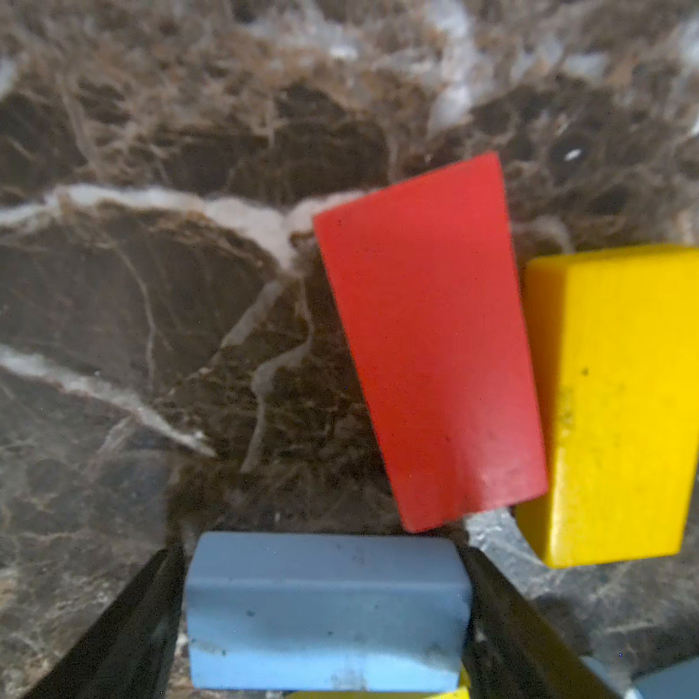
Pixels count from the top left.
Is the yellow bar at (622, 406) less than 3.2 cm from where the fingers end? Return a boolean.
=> false
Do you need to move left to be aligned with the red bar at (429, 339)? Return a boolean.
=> false
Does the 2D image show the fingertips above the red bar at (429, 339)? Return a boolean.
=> false
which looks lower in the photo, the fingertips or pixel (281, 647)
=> pixel (281, 647)
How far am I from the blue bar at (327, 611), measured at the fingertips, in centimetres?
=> 1.3 cm
